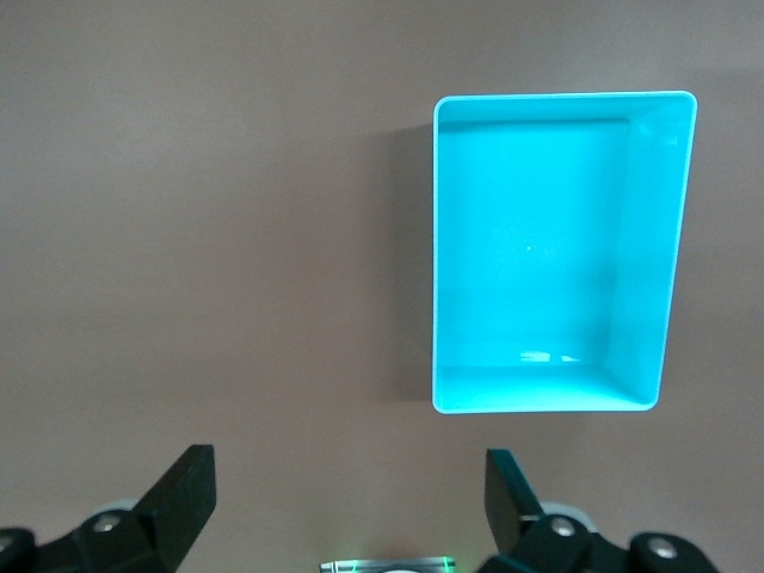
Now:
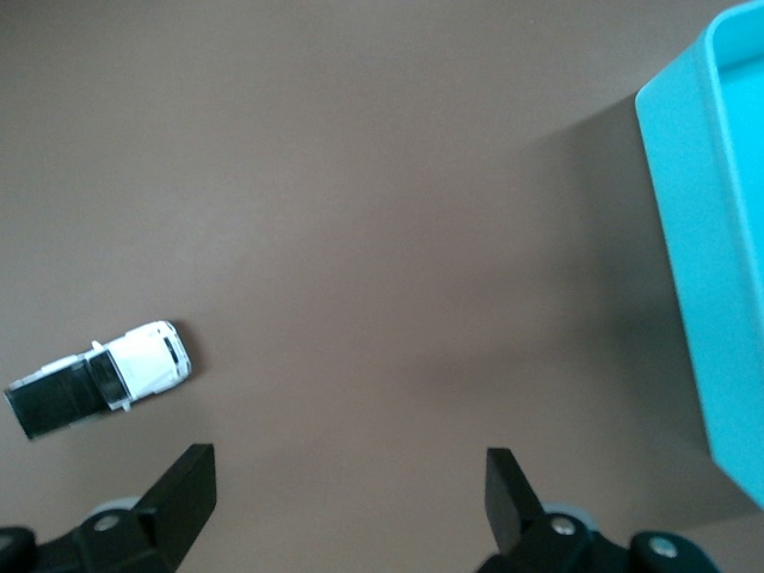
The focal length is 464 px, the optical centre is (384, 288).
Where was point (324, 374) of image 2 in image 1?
[203, 250]
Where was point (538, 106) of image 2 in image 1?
[377, 112]
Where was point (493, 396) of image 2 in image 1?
[309, 291]
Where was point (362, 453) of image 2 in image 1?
[218, 308]
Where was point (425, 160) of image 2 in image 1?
[297, 127]
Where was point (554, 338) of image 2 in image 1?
[354, 264]
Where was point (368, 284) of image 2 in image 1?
[243, 199]
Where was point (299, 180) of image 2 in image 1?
[211, 117]
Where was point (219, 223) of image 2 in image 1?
[151, 131]
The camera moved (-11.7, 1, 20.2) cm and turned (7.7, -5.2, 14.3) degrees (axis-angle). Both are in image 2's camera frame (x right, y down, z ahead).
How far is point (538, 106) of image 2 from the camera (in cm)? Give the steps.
Match in image 1: (377, 112)
Lens distortion: small
Without the rotation = (377, 112) rotated by (-7.7, 5.2, -14.3) degrees = (384, 182)
Shift in x = 384 - 538 = -154 px
Pixels from centre = 384 - 384 = 0 px
Depth = (focal length · move right - pixels from centre · move ahead) / shift = (464 · (-11.7) - 0 · 20.2) / (-154) = (-5428.8 - 0) / (-154) = -5428.8 / (-154) = 35.3 cm
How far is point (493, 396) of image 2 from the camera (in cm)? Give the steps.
Match in image 1: (309, 291)
Lens distortion: small
Without the rotation = (309, 291) rotated by (-7.7, 5.2, -14.3) degrees = (362, 366)
Shift in x = 362 - 493 = -131 px
Pixels from centre = 362 - 384 = -22 px
Depth = (focal length · move right - pixels from centre · move ahead) / shift = (464 · (-11.7) - (-22) · 20.2) / (-131) = (-5428.8 - (-444.4)) / (-131) = -4984.4 / (-131) = 38.0 cm
